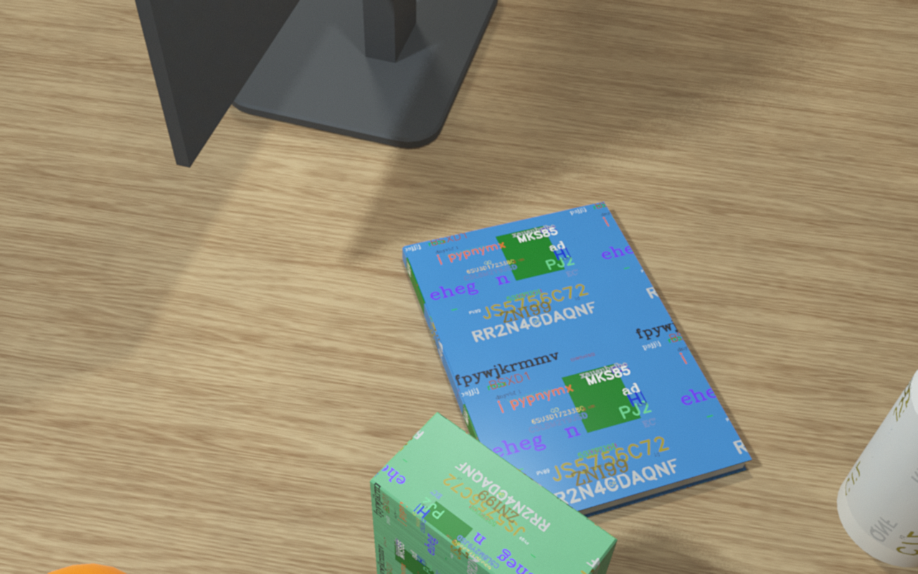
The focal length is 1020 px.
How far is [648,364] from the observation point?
62.3cm

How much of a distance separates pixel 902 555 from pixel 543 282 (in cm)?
26.2

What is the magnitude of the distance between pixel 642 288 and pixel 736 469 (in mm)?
132

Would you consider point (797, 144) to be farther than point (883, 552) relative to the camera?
Yes

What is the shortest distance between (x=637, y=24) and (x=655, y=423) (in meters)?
0.40

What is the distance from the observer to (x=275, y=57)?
2.635 feet

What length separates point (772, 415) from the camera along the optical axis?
2.025 feet

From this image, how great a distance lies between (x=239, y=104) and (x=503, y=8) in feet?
0.81

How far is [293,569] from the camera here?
54.6 cm

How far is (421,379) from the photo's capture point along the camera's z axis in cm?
62.6

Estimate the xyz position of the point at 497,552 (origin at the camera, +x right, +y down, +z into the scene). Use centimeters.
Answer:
(1.4, 9.6, 36.8)

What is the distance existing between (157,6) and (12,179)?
1.017 ft

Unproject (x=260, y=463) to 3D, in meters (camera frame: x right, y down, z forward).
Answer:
(-0.114, 0.102, 0.586)

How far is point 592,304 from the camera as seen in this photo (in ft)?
2.13

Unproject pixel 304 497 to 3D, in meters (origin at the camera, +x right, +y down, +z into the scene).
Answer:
(-0.087, 0.118, 0.573)

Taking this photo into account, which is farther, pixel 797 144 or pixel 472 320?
pixel 797 144

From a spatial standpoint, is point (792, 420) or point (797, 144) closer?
point (792, 420)

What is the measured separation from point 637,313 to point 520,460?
133 mm

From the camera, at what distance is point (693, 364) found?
0.62m

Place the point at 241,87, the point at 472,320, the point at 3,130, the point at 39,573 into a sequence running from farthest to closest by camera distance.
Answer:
the point at 3,130
the point at 472,320
the point at 241,87
the point at 39,573

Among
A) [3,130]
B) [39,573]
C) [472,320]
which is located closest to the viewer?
[39,573]

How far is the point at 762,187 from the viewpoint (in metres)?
0.74

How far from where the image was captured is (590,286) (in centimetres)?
66.0
